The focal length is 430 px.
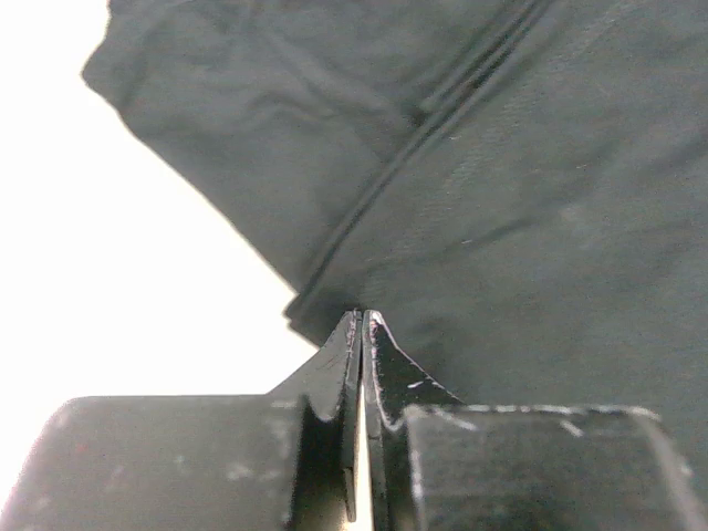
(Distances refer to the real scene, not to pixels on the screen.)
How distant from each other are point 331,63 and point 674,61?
0.12 metres

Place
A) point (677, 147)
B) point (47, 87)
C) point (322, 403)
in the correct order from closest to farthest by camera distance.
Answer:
1. point (322, 403)
2. point (677, 147)
3. point (47, 87)

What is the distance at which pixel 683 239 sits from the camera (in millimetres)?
143

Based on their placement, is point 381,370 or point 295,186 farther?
point 295,186

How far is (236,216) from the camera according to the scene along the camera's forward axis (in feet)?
0.58

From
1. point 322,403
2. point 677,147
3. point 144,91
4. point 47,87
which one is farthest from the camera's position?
point 47,87

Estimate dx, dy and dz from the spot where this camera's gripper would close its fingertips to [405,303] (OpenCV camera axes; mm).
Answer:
(16, -5, 10)

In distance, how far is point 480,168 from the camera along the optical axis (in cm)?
15.6

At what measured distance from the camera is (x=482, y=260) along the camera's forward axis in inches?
6.16

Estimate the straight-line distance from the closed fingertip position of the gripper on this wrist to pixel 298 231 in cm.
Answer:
4.7

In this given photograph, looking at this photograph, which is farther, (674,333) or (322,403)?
(674,333)

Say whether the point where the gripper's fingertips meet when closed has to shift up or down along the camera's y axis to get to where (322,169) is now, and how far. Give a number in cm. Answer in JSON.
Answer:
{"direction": "up", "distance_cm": 5.7}

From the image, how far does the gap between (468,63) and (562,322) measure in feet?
0.33

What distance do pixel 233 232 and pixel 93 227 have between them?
0.08 metres

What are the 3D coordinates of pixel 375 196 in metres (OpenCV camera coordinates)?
(0.006, -0.026, 0.162)

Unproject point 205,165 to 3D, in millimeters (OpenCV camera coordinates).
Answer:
(-65, -42, 181)

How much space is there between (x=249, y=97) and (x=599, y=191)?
0.14 meters

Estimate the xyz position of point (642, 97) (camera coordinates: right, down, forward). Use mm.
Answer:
(97, -57, 146)

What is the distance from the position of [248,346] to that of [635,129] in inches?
7.10

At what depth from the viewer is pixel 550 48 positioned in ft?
0.49

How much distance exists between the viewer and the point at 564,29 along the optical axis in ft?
0.48

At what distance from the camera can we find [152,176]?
21.1 cm

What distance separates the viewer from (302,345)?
19.8 centimetres

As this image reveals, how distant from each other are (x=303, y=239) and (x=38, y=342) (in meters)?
0.18

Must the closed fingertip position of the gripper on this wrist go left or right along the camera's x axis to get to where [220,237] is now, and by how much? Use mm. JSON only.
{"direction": "left", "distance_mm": 67}

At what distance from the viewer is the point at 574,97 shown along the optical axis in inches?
5.92

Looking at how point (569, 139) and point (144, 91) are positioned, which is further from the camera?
point (144, 91)
